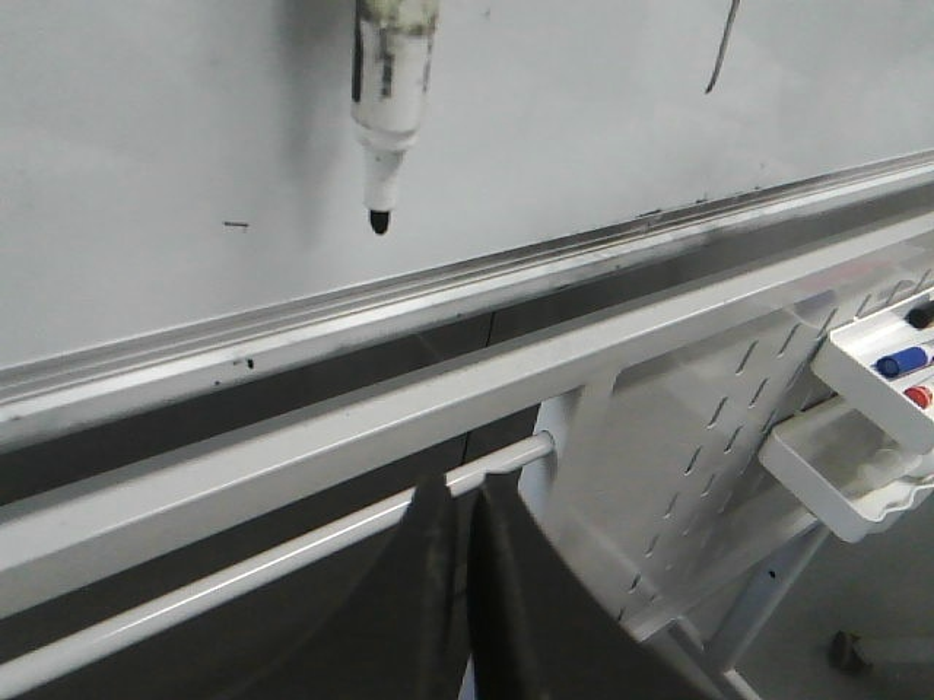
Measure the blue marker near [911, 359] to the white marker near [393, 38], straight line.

46 centimeters

